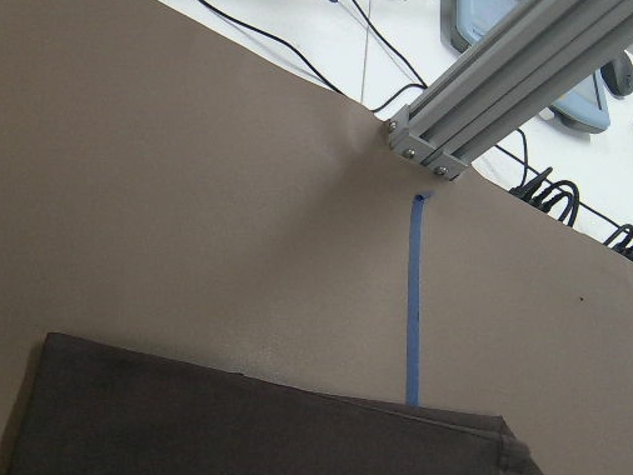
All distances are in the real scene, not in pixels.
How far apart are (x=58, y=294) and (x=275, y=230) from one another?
0.457ft

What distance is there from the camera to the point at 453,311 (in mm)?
424

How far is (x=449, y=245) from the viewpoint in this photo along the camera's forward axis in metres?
0.454

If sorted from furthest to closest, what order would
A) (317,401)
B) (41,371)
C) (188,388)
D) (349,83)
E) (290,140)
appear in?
1. (349,83)
2. (290,140)
3. (317,401)
4. (188,388)
5. (41,371)

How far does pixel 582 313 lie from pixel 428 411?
217mm

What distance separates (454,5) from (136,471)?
0.777 metres

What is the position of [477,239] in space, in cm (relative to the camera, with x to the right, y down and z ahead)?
(13.0, 0.2, 47.7)

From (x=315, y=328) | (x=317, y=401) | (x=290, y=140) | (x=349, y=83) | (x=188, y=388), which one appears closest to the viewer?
(x=188, y=388)

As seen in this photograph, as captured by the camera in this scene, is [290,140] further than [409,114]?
No

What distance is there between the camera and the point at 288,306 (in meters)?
0.348

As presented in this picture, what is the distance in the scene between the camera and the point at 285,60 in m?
0.613

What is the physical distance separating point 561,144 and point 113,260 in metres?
0.714

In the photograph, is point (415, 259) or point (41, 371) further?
point (415, 259)

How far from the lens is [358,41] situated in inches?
27.56

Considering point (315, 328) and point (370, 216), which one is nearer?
point (315, 328)

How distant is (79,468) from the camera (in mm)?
248

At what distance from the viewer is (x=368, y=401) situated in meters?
0.348

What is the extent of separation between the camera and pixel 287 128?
1.366 ft

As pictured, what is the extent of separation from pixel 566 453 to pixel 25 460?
0.358m

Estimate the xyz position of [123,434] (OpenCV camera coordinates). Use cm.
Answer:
(-9.0, 9.2, 26.4)

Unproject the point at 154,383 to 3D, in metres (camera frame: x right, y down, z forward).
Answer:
(-0.080, 0.072, 0.283)

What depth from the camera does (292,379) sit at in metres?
0.327

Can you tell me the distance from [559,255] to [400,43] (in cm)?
35.8
